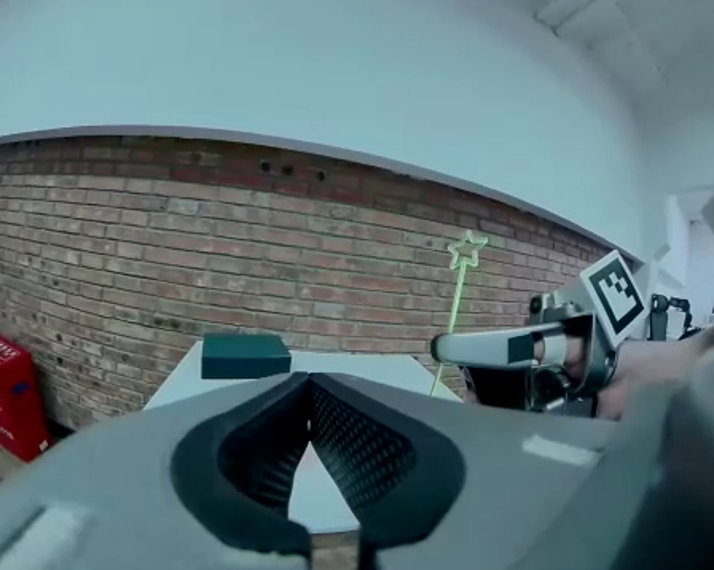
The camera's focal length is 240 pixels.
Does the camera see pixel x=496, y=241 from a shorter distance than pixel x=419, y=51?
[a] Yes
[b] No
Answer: b
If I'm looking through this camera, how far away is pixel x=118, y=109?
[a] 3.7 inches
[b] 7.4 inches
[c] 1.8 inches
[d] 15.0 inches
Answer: d
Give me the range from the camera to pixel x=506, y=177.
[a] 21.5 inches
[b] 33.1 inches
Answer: b
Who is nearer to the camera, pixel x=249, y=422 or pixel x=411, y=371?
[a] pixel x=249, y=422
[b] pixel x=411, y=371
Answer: a
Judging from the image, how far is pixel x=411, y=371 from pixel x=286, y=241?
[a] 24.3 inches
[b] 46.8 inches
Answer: a
